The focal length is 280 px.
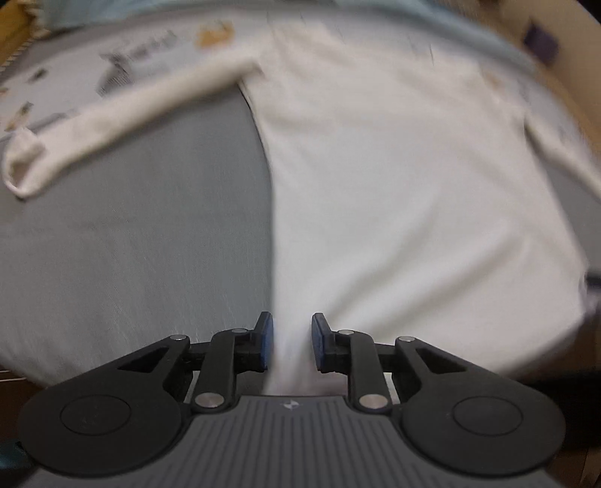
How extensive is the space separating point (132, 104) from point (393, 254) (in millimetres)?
351

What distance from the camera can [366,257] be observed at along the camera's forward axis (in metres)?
0.213

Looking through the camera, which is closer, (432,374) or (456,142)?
(432,374)

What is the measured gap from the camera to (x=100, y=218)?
21.7 cm

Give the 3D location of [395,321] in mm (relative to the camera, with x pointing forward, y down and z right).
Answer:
(193, 51, 73)

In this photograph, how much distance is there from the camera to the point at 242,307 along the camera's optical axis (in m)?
0.198

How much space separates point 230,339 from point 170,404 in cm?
4.1

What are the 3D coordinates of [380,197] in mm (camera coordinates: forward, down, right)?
(240, -48, 75)

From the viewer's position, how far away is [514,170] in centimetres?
29.5

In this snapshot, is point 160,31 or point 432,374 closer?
point 432,374

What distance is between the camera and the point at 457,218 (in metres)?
0.240

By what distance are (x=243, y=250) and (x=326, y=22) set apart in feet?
1.701

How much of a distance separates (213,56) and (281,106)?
17.6 centimetres

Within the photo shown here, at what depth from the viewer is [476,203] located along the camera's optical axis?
25.3 centimetres

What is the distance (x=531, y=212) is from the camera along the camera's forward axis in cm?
26.6

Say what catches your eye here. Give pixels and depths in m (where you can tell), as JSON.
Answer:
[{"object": "cream long-sleeved shirt", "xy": [394, 187]}, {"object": "grey bed cover", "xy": [131, 244], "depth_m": 0.210}]

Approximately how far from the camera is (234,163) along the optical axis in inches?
9.91

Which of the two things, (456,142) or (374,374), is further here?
(456,142)
